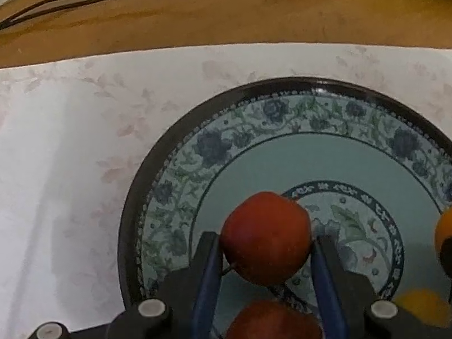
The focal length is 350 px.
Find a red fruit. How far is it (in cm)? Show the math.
Position in the image: (266, 238)
Edges: (234, 268), (301, 207)
Apparent span = √((301 - 234)² + (268 - 207)²) = 91 px
True span ≈ 3.0 cm
Distance = focal length × true span / apparent span = 350 × 3.0 / 91 = 11.5 cm
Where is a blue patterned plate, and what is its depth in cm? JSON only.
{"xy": [373, 172], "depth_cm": 16.7}
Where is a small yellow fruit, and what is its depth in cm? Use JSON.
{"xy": [419, 302], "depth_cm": 11.0}
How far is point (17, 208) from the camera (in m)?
0.137
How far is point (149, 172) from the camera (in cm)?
13.8
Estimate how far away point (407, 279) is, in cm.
13.6
